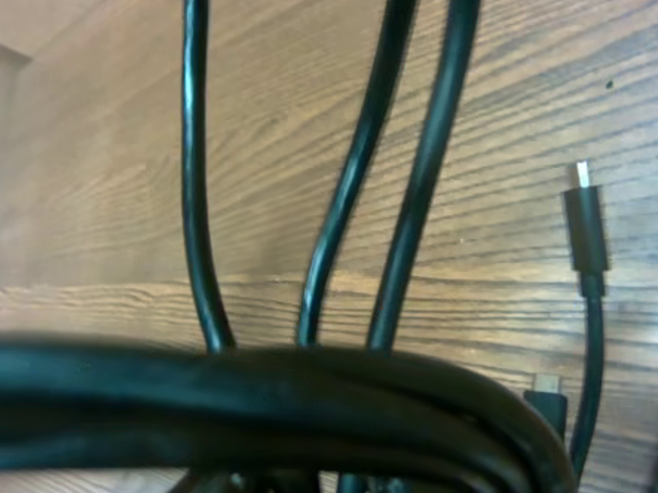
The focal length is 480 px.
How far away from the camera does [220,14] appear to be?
43.5 cm

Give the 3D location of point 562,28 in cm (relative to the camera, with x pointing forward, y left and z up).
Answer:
(23.5, -11.5, 10.8)

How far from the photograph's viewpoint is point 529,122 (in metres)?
0.24

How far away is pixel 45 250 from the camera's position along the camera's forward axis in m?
0.62

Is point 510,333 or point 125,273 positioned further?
point 125,273

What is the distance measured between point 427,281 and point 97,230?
407 millimetres

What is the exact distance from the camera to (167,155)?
45.6 centimetres

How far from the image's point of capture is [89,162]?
0.57 m

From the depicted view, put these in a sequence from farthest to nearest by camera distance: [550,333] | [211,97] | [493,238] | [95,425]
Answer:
[211,97], [493,238], [550,333], [95,425]

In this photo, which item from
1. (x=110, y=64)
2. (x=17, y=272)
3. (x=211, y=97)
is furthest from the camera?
(x=17, y=272)

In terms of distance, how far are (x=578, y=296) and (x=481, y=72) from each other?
0.13m

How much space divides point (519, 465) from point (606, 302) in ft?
0.50

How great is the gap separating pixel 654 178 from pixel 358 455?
0.646ft

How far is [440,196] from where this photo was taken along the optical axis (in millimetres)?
264

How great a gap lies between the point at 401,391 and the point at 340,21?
1.044ft

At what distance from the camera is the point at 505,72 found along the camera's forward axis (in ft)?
0.82

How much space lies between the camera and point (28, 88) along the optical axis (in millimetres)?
772

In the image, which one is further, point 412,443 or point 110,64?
point 110,64

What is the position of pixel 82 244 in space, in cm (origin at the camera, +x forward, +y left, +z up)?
(54.6, 28.0, 0.3)

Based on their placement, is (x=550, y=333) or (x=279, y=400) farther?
(x=550, y=333)

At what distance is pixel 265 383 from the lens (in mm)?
63

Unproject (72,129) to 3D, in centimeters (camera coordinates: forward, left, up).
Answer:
(62.1, 33.2, 15.1)

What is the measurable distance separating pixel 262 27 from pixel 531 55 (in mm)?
232
